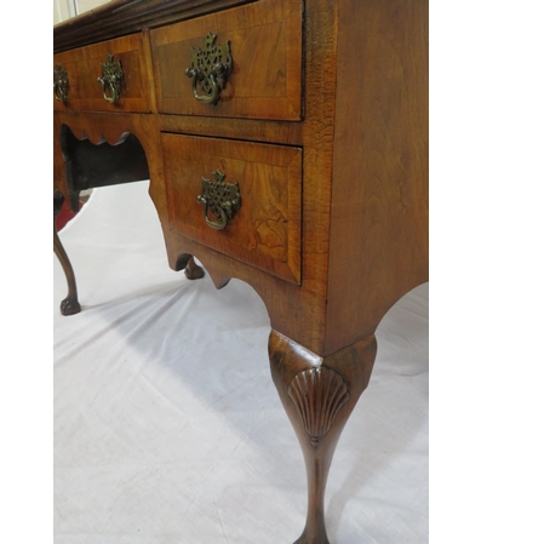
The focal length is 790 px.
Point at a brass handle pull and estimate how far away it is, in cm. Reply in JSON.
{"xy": [210, 69], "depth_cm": 104.1}
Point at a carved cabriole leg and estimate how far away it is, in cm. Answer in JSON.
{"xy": [318, 433], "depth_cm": 108.8}
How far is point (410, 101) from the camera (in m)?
1.008
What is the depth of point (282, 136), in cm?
98.3
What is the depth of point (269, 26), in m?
0.946
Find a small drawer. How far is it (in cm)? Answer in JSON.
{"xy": [238, 199], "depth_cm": 108.4}
